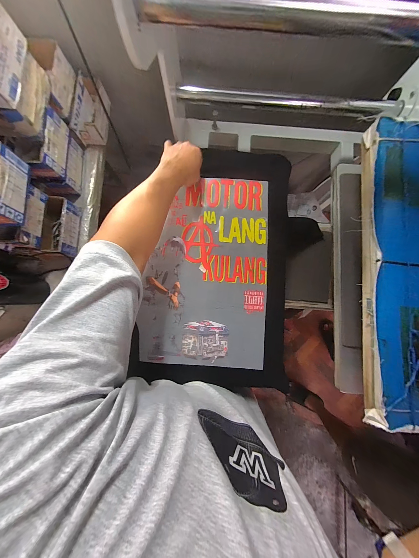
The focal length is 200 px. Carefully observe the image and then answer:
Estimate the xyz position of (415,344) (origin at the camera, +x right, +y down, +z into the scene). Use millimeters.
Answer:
(372, 118, 355)

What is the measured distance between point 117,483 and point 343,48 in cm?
108.9

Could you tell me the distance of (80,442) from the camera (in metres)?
0.143

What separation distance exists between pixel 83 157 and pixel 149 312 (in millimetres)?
581

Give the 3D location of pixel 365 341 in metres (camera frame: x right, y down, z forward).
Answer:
(0.317, 0.127, 0.401)

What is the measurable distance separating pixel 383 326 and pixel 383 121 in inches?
16.28

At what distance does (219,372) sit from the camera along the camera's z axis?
553mm

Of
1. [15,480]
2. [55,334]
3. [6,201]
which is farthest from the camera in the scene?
[6,201]

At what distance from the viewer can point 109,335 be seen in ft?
0.682

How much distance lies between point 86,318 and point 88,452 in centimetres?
10.9

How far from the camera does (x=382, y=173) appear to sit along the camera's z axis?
0.396 metres

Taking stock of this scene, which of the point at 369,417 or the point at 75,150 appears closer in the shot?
the point at 369,417

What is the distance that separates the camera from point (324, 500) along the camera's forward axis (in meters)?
1.332

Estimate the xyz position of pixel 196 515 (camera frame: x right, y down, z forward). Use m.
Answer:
(-0.010, 0.189, 0.158)

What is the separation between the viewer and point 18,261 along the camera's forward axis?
60.1 cm

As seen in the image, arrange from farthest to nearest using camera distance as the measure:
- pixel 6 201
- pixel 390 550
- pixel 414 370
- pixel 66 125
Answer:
pixel 66 125 → pixel 6 201 → pixel 414 370 → pixel 390 550

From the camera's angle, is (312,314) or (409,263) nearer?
(409,263)

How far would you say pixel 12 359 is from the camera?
156 mm

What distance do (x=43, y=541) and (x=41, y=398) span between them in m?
0.075

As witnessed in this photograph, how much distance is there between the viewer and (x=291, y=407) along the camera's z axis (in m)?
1.334

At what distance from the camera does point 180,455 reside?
18.3 centimetres

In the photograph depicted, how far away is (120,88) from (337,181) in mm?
802

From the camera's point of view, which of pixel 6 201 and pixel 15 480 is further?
pixel 6 201
